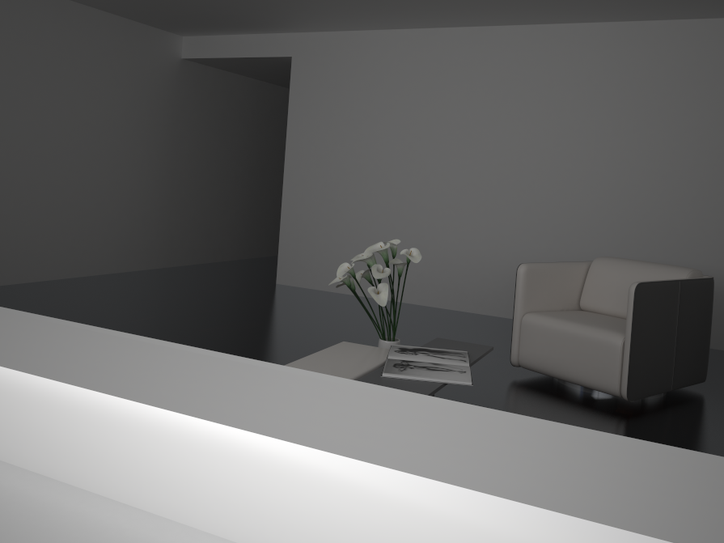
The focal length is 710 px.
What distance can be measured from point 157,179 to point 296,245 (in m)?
1.71

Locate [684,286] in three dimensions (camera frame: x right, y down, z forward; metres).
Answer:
(1.77, 0.08, 3.92)

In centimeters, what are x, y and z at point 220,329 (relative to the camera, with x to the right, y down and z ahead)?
(-96, 39, 493)

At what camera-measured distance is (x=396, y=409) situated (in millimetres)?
439

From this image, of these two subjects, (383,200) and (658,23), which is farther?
(383,200)

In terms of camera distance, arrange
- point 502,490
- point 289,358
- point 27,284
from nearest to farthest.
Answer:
point 502,490, point 289,358, point 27,284

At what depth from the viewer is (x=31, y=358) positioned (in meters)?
0.49

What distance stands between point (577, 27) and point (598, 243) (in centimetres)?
178

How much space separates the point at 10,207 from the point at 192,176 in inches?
90.8

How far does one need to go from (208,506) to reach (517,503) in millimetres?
172

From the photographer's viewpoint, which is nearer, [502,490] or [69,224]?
[502,490]

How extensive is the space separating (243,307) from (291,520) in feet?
18.0

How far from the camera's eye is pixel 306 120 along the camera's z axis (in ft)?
22.5

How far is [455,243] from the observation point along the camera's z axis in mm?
6289

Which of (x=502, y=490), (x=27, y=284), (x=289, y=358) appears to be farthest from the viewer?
(x=27, y=284)

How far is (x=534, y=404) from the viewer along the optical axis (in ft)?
12.2

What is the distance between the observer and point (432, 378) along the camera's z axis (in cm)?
283

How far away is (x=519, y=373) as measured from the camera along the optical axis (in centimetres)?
432

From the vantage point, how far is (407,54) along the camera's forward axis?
6338mm

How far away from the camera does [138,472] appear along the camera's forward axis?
42cm

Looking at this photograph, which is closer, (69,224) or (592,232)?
(592,232)

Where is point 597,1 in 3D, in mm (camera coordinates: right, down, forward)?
(1710, -1954, 4976)

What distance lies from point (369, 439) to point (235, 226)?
8.55m
